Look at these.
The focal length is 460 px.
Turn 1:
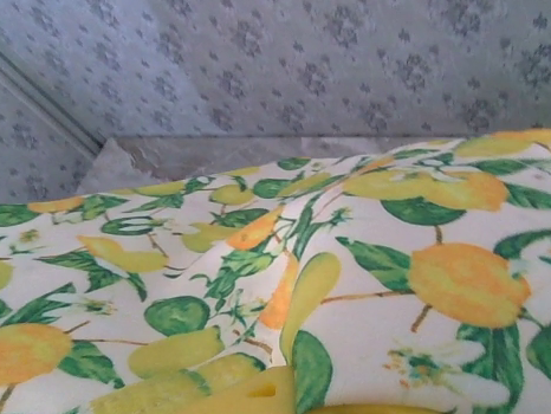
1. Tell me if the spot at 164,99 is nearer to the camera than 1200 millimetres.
yes
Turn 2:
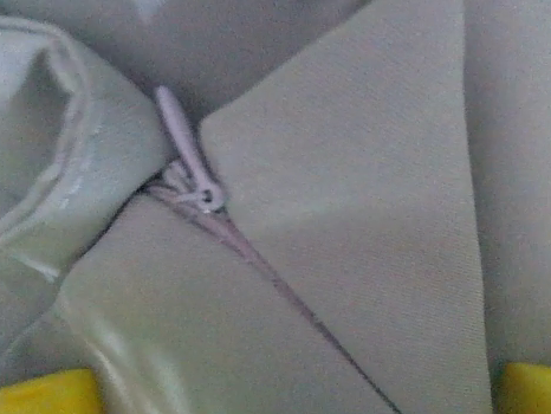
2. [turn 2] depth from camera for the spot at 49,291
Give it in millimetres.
95 millimetres
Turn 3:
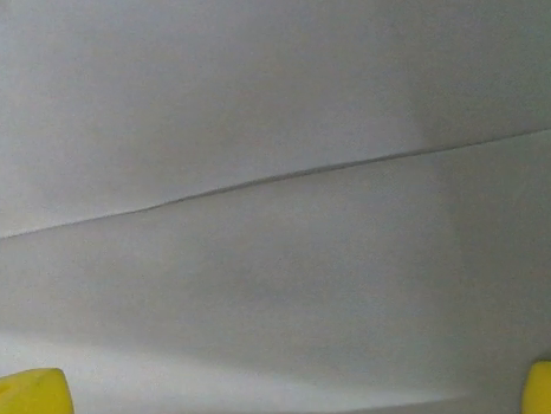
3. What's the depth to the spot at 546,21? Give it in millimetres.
83 millimetres
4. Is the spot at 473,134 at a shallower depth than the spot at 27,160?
yes
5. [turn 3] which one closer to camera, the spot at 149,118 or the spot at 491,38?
the spot at 491,38
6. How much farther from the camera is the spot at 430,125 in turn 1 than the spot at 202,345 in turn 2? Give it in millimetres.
438 millimetres
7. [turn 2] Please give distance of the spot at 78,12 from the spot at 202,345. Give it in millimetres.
72 millimetres
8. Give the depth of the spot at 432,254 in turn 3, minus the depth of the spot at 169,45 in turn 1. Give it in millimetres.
-471 millimetres
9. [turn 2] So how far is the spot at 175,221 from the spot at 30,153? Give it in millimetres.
32 millimetres
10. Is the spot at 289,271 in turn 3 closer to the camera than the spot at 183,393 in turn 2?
no
